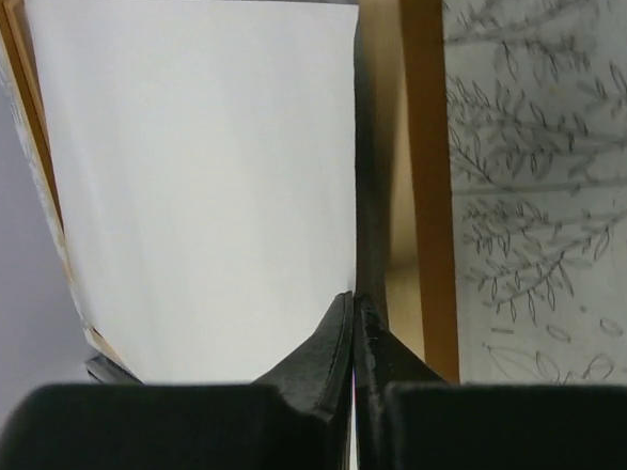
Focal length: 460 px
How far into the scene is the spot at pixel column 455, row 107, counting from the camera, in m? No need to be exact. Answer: Maybe 0.14 m.
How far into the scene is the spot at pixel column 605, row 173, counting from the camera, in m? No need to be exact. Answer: Maybe 0.11 m.
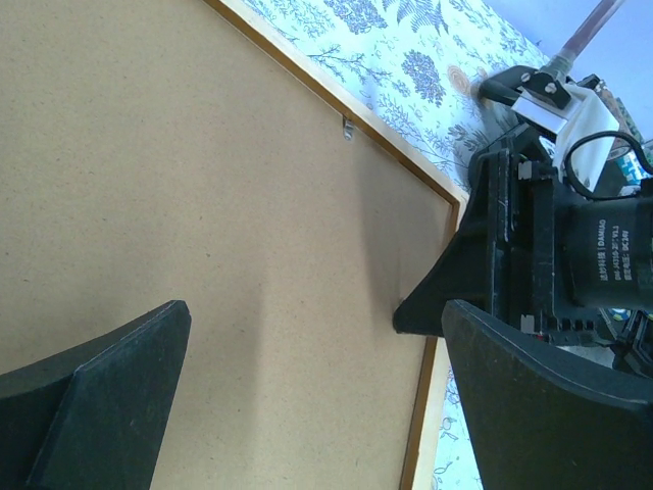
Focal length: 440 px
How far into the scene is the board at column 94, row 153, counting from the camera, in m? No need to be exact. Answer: Maybe 0.22 m.
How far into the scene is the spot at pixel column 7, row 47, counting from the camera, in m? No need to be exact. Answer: Maybe 0.21 m.
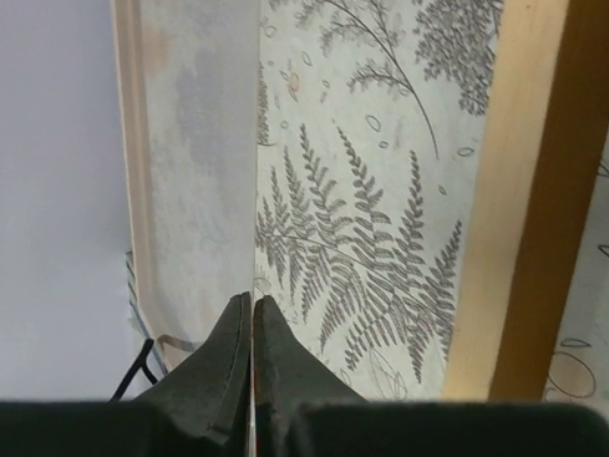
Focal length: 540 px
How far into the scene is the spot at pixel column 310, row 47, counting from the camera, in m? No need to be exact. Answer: Maybe 0.22 m.
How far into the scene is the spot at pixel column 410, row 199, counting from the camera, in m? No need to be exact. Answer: Maybe 0.18 m.
